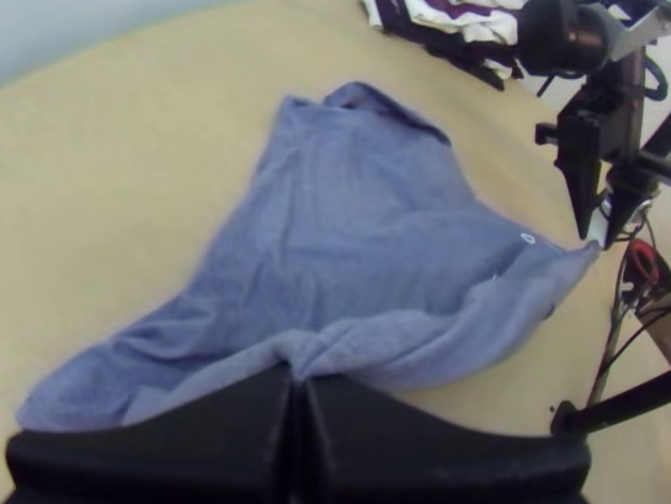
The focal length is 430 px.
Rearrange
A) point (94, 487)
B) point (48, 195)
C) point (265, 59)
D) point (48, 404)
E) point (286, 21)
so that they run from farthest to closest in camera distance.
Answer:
point (286, 21) → point (265, 59) → point (48, 195) → point (48, 404) → point (94, 487)

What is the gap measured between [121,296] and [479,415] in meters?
0.328

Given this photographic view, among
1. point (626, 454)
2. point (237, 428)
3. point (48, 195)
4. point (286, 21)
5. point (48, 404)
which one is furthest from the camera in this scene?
point (286, 21)

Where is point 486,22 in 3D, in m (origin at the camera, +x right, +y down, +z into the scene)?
(0.275, -0.402, 0.640)

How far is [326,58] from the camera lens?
1.935 feet

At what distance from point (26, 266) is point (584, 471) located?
0.386m

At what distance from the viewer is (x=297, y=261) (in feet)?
1.250

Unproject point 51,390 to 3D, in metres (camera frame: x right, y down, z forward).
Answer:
(-0.204, 0.100, 0.246)

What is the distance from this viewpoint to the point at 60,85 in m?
0.412

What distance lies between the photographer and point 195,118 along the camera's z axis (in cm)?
44.2

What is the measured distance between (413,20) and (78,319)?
2.179 feet

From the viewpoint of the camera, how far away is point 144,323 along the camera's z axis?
0.298 m

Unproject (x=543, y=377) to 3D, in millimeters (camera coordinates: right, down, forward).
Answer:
(223, 130, 399)

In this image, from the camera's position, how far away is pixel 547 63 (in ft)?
0.883

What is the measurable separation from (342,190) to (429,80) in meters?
0.332

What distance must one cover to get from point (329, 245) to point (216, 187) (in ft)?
0.404

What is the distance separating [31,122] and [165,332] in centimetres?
30.5

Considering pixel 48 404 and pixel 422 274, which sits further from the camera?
pixel 422 274

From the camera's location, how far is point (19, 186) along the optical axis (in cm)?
32.7

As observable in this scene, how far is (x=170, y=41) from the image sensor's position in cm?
51.4

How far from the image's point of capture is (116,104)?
1.380 ft

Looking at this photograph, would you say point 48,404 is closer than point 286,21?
Yes

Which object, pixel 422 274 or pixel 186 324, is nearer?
pixel 186 324
